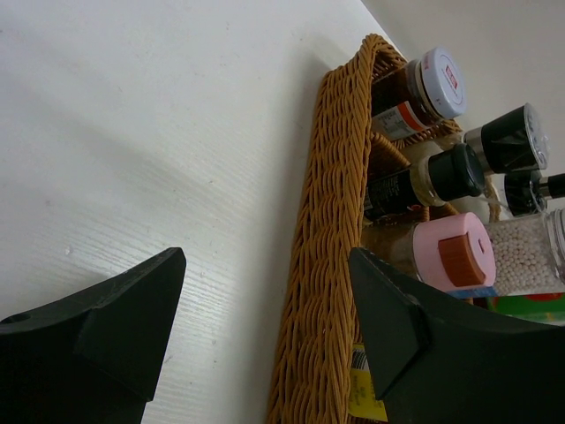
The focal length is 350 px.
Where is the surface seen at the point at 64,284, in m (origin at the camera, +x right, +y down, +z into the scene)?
(-0.100, 0.032, 0.161)

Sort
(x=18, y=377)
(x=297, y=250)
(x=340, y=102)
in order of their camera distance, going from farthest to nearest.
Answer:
(x=340, y=102)
(x=297, y=250)
(x=18, y=377)

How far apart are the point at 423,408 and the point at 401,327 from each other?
0.02 meters

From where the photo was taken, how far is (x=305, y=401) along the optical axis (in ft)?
0.64

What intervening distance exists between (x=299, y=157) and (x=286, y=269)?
10.0 centimetres

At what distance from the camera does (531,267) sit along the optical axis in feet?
0.80

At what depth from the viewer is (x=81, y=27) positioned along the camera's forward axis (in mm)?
195

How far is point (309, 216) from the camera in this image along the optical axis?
26.7cm

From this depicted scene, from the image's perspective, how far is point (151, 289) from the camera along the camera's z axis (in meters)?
0.11

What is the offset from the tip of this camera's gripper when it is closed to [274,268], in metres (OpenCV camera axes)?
(0.003, 0.020, 0.100)

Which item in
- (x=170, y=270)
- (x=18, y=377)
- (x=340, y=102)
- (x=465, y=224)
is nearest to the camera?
(x=18, y=377)

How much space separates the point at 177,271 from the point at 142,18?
18.0 centimetres

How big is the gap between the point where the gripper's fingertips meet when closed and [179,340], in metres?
0.08

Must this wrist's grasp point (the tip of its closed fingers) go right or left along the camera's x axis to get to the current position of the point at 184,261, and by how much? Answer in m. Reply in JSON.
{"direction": "left", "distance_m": 0.036}

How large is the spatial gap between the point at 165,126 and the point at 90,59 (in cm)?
5.4

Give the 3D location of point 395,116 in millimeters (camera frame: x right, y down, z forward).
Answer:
(107, -90, 306)

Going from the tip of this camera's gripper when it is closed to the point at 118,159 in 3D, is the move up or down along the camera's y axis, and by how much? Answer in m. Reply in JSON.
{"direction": "up", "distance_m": 0.049}

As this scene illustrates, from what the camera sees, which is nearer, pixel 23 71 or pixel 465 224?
pixel 23 71

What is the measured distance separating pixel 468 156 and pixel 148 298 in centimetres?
23.4

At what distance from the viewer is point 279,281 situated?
25.0cm

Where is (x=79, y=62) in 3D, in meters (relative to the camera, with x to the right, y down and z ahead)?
(-0.109, -0.086, 0.190)

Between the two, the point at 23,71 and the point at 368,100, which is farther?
the point at 368,100

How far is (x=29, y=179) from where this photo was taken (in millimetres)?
161

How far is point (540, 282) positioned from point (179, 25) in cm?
31.6

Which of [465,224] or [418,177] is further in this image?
[418,177]

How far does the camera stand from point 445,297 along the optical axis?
89mm

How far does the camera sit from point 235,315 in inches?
8.61
